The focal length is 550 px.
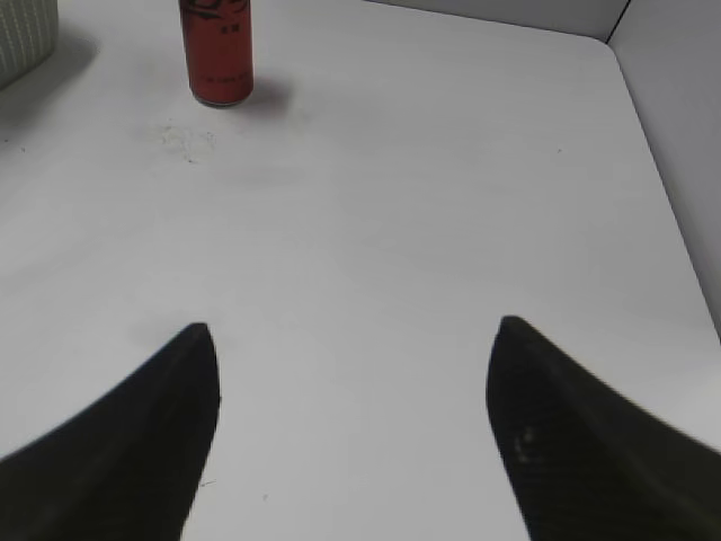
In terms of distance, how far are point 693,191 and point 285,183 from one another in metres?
0.34

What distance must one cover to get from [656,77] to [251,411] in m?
0.49

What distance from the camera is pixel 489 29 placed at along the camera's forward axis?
0.62 metres

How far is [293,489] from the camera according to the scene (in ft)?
0.98

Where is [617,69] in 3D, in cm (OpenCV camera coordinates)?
(27.5, -19.5, 60.1)

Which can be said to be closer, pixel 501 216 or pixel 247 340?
pixel 247 340

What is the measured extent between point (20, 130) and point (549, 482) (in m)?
0.48

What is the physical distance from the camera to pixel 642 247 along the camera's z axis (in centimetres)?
44.2

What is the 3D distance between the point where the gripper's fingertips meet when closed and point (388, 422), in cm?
22.1

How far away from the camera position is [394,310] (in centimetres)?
37.7

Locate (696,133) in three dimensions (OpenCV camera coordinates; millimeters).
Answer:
(280, -98, 468)

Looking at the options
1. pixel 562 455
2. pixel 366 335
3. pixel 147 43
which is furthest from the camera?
pixel 147 43

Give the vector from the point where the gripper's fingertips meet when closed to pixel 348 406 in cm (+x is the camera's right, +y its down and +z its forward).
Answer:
(-0.7, 6.8, 21.0)

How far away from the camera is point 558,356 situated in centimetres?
10.1

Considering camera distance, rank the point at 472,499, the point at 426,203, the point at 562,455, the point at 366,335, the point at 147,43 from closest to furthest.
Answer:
the point at 562,455 < the point at 472,499 < the point at 366,335 < the point at 426,203 < the point at 147,43

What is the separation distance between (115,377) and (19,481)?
0.28 m

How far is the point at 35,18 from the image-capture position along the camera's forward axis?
451 mm

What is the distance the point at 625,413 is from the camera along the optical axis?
0.08m

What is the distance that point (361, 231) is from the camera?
418mm

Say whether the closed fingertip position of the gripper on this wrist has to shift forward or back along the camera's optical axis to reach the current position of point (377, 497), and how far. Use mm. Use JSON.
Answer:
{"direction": "forward", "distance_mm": 180}

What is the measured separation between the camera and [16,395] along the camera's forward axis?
1.024ft

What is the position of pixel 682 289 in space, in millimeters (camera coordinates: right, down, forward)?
(240, 29, 419)

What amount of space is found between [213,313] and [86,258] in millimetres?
97

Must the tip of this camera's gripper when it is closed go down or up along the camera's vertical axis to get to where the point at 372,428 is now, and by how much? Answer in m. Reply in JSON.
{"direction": "down", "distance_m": 0.079}

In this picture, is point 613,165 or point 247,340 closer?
point 247,340

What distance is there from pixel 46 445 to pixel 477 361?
0.31m

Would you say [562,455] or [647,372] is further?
[647,372]
